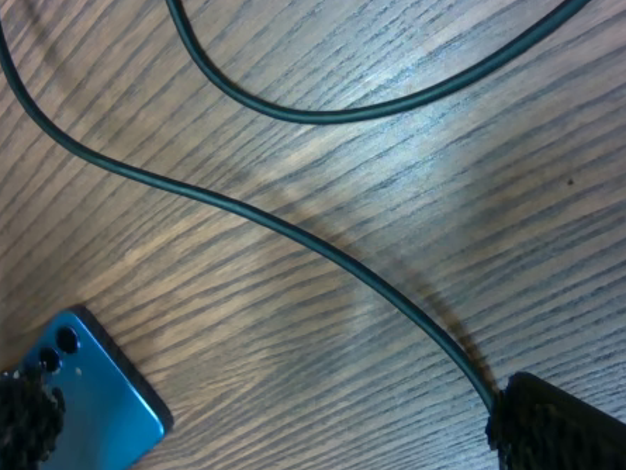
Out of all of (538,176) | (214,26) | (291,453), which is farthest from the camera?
(291,453)

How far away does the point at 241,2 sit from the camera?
159 millimetres

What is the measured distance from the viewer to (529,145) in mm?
142

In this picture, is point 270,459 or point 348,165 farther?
point 270,459

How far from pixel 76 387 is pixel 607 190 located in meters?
0.227

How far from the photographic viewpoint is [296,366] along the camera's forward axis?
0.180 metres

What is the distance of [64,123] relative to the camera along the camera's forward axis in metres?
0.191

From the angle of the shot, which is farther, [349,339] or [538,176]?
[349,339]

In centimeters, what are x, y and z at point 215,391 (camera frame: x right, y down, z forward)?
(-4.2, 6.7, 19.4)

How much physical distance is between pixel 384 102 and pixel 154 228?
0.106m

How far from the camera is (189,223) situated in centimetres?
18.2

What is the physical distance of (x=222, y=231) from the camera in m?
0.178

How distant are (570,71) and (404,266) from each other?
7.7 centimetres

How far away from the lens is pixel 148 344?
0.200m

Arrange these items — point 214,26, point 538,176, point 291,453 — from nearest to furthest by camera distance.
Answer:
point 538,176
point 214,26
point 291,453

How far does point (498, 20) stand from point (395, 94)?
3.6cm

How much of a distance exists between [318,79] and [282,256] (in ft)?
0.214

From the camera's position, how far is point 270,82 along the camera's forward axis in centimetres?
16.1

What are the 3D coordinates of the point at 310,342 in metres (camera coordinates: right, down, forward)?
(-0.001, 0.041, 0.177)

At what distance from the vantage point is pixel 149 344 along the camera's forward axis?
200 millimetres

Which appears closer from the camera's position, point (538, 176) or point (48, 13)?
point (538, 176)

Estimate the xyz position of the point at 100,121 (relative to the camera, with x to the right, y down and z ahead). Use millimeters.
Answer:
(-89, -48, 185)

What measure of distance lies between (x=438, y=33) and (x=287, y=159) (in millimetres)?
64
